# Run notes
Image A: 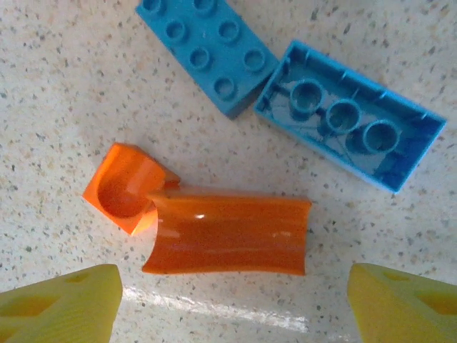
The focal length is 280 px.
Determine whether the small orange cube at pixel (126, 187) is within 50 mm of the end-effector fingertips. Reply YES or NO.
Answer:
NO
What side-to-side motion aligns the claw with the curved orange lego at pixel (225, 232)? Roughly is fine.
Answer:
left 3 mm
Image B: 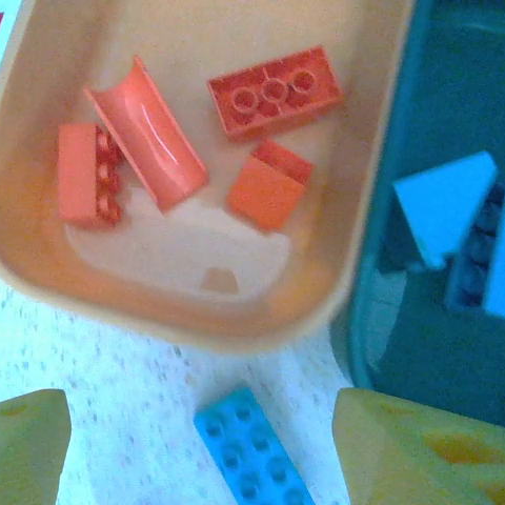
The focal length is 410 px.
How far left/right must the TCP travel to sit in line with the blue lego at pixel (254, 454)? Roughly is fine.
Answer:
right 27 mm
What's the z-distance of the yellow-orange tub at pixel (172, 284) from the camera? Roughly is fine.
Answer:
221 mm
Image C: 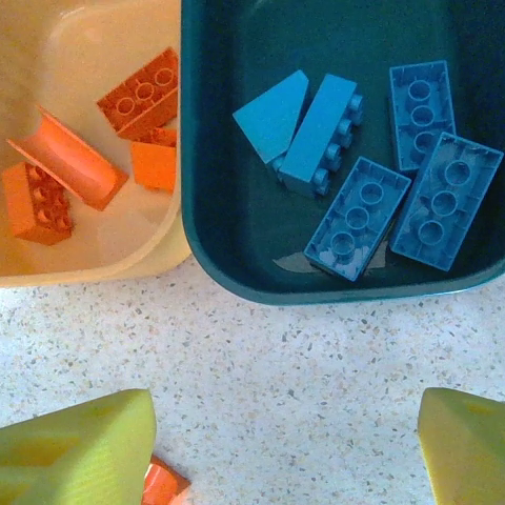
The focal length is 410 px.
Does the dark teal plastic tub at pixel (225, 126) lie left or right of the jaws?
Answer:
left
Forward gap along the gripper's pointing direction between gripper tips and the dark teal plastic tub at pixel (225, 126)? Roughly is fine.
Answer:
192 mm
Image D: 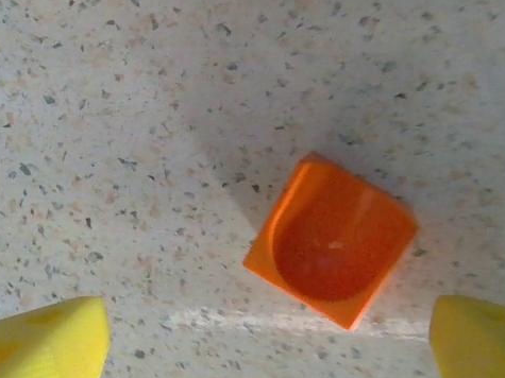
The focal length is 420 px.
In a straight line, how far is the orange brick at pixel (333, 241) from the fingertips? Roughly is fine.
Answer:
25 mm
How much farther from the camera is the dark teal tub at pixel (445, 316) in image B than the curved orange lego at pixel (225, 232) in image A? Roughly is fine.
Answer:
94 mm
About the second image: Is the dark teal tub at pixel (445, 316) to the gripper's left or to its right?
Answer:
right
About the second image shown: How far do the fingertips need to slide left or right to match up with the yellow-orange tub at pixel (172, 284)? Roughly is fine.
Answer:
left 14 mm
